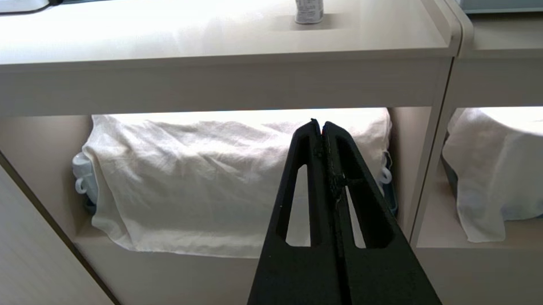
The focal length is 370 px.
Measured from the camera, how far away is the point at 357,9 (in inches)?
24.80

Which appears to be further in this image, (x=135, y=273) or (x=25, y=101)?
(x=135, y=273)

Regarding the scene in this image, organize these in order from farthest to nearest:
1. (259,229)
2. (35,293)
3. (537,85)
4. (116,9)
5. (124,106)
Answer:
(35,293), (259,229), (116,9), (124,106), (537,85)

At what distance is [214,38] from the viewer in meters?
0.593

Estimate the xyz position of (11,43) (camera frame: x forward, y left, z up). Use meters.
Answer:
(0.661, 0.449, 0.189)

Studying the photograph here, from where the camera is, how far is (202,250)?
89.9 centimetres

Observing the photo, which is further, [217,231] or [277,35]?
[217,231]

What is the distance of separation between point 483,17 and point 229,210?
2.133ft

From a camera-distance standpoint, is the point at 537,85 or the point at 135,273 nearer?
the point at 537,85

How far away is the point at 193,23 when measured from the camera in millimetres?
648

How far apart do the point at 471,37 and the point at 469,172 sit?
1.516 ft

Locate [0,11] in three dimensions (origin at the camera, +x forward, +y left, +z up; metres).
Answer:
(0.783, 0.553, 0.290)

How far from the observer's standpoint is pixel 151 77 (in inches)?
22.98

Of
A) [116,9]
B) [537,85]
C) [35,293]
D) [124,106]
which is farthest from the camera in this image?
[35,293]

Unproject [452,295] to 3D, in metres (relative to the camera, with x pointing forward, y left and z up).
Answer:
(0.959, -0.484, -0.383)

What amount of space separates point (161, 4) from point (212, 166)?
1.181 ft

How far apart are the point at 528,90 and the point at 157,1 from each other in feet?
2.254

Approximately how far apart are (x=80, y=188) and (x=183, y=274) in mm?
340

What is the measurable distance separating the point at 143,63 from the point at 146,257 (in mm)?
576

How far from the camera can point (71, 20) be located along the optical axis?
72.1 cm

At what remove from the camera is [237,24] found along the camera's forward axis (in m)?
0.626

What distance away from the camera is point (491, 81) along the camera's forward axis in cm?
52.9

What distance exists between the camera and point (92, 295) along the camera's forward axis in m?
1.097
